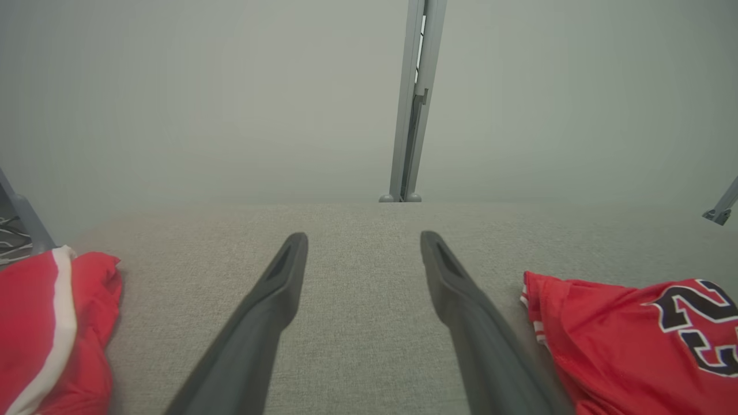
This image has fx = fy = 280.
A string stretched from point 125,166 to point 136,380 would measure 69 cm.
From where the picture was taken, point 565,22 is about 58 cm away.
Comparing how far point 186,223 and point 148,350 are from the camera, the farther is point 186,223.
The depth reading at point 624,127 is 70 cm.
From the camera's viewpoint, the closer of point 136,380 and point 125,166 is point 136,380.
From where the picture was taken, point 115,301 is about 25 cm away.
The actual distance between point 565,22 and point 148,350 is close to 87 cm.
